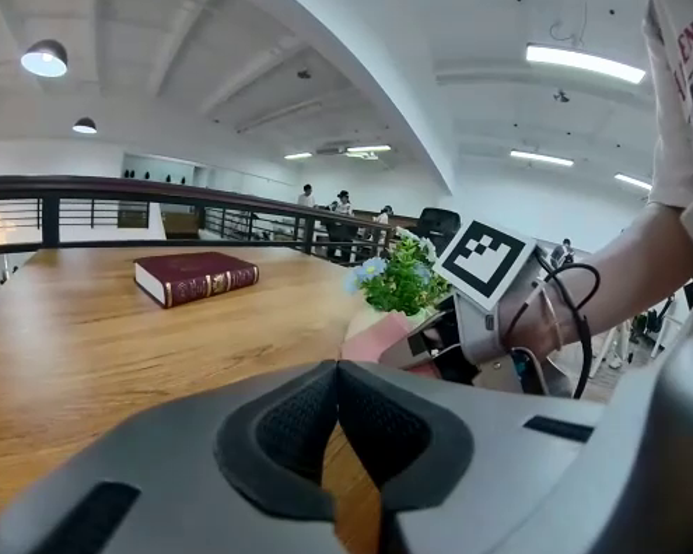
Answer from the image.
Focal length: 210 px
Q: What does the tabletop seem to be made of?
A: The tabletop seems to be made of wood.
Q: Is the gap between the camera and the dark red book at x=195, y=276 smaller than 0.2 metres? Reply YES or NO.
A: NO.
Q: the point at x=374, y=336 or the spot at pixel x=465, y=231 nearer to camera
A: spot at pixel x=465, y=231
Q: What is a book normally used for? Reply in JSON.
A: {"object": "book", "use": "reading"}
Q: Which one's nearer, the plant at x=403, y=276 or the spot at pixel x=497, y=308?
A: spot at pixel x=497, y=308
Q: Can you tell me whether the spot at pixel x=287, y=388 or the spot at pixel x=262, y=360 is closer to the camera?
A: spot at pixel x=287, y=388
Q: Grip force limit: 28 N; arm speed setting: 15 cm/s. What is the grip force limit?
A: The grip force limit is 28 N.
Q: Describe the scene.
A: A gripper faces a tabletop holding a thick closed book and a flowering plant, while a person's arm reaches in from the right with a device bearing a black-and-white square marker. Behind the table is a dark railing, with a few people further back in a large white room lit by ceiling lights.
